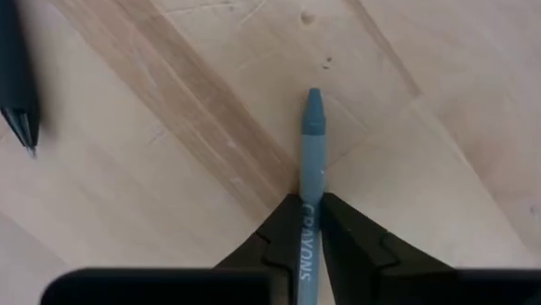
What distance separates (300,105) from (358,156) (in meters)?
0.026

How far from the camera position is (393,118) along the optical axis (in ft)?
0.310

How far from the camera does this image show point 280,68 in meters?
0.088

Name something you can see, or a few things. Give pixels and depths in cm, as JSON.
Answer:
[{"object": "grey-blue crayon", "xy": [312, 152], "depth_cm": 9.4}]

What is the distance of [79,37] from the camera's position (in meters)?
0.082

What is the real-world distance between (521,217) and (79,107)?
15.6 cm

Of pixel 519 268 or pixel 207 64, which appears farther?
pixel 519 268

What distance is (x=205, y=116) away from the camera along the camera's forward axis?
0.297 feet

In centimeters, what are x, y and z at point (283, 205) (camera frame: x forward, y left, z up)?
(9.3, -0.4, -1.6)

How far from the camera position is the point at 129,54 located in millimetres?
84

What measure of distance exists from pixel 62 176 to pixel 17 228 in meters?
0.024

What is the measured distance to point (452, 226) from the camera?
109 mm

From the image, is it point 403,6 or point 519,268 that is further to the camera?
point 519,268

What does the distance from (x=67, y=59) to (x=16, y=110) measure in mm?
19

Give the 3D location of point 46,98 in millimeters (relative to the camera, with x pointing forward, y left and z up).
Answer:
(86, 63, 15)

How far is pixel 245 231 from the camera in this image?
103mm

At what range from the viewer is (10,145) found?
0.089 m
